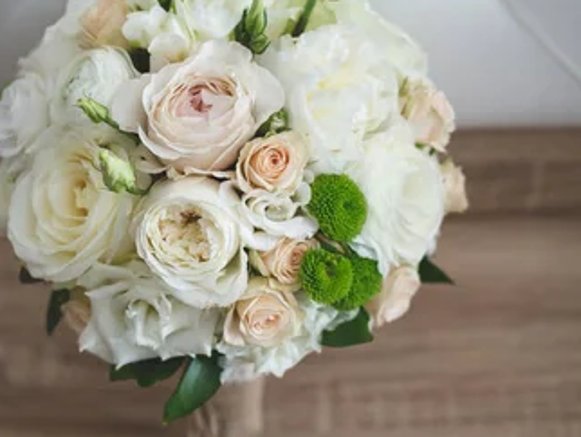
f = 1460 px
What's the distance to the peach rose at (262, 316) from the camera position? Tell me briefly.
Answer: Maybe 68.6 cm.
If I'm looking through this camera, how far away is the pink-tinged rose at (199, 107)? Tell me briefly.
Answer: 67.8 cm, roughly.
At what distance from the camera does the green chrysanthemum at (338, 206) appear? Tell me briefly.
Answer: The depth is 68.7 cm.
Give me the direct distance from the wedding bouquet at (224, 174) to the beige ribbon wrap at (222, 425). Tell me briefly.
Answer: It's about 23.7 cm.
Could you tell me how far apart the green leaf at (147, 371) and point (69, 421) really are? Tell me briefly.
Answer: ~22.6 cm
Please report the distance between the lens and point (433, 11). Tell me briefly.
Answer: Depth: 88.1 cm.
If I'm looking through this camera, how far away is the green leaf at (147, 371)? Tell me briefly.
Answer: That's 73.7 cm.
Measure how much further back point (69, 421) is relative to the wedding bouquet at (224, 174). Tell me briefly.
Answer: I'd say 26.6 cm.
